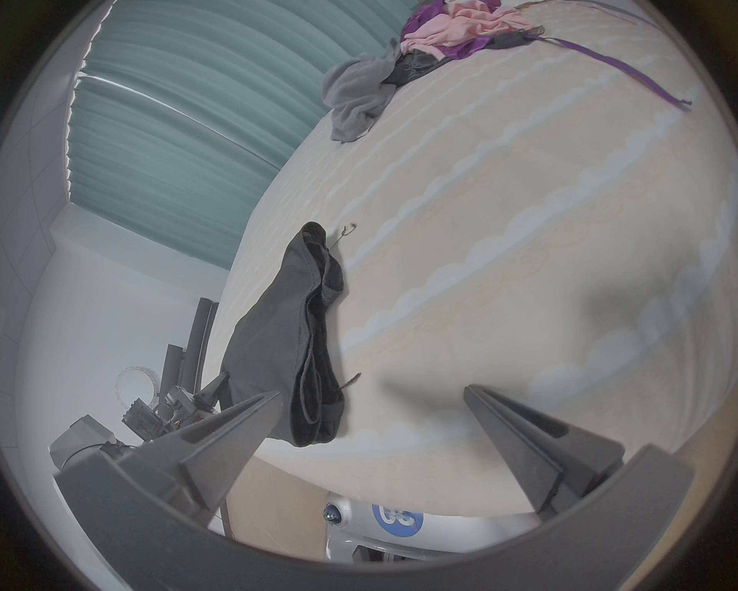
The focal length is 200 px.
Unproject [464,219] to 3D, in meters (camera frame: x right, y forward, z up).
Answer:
(0.063, 0.118, 0.050)

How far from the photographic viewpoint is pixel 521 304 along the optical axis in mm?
81

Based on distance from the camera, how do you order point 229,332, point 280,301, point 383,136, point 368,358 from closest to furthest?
1. point 368,358
2. point 280,301
3. point 383,136
4. point 229,332

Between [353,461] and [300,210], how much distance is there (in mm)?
397

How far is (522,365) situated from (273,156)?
1855mm

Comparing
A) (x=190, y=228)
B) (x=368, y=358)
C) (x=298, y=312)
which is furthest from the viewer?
(x=190, y=228)

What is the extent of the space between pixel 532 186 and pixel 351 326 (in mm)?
160

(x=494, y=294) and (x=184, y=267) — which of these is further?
(x=184, y=267)

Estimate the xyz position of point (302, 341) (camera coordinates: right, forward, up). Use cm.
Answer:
(-5.5, 16.1, -3.8)

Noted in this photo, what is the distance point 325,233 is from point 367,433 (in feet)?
0.666

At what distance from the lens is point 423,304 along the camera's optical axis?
121 mm

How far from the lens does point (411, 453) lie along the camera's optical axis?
3.66 inches

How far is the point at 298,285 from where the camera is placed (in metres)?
0.198

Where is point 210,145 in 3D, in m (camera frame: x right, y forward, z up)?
(-1.233, 1.063, 1.173)

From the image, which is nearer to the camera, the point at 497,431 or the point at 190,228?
the point at 497,431

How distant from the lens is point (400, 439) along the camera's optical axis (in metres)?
0.100

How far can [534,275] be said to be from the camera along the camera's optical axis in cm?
8.0

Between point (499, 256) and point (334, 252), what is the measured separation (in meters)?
0.162

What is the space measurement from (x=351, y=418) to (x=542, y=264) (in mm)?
151

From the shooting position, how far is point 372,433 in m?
0.113

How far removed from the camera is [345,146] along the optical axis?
1.098 ft

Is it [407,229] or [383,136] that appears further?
[383,136]

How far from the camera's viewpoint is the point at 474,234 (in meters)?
0.110
